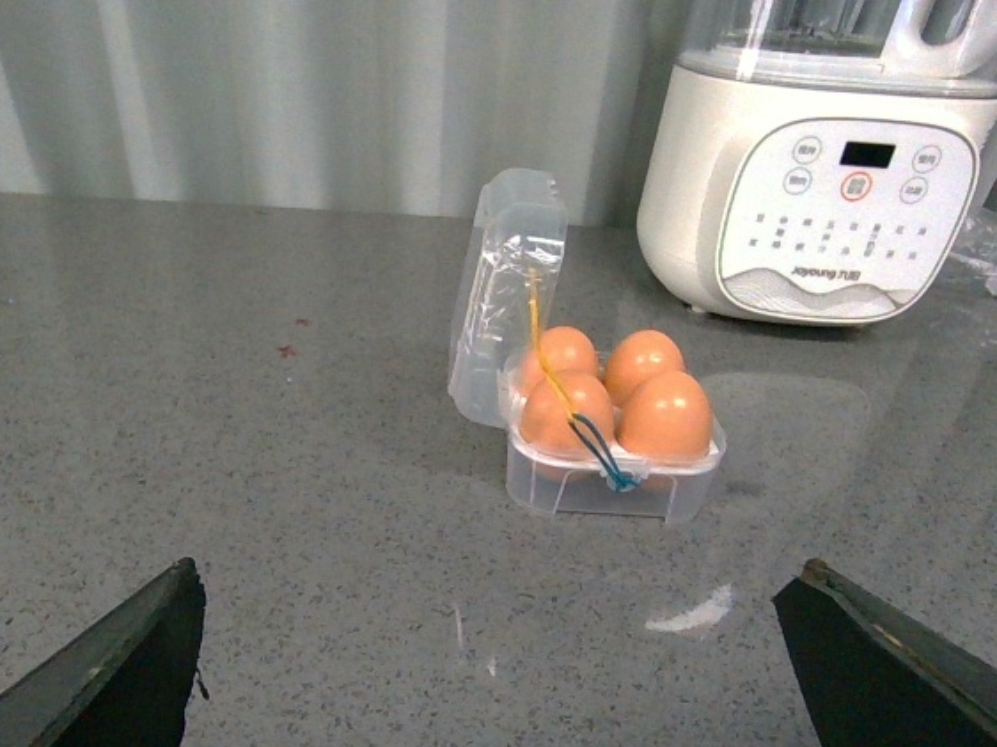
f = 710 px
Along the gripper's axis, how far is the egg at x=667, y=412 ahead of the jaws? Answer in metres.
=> 0.198 m.
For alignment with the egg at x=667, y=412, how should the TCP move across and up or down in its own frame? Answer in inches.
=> It's 3.8 in to the right and 3.0 in down.
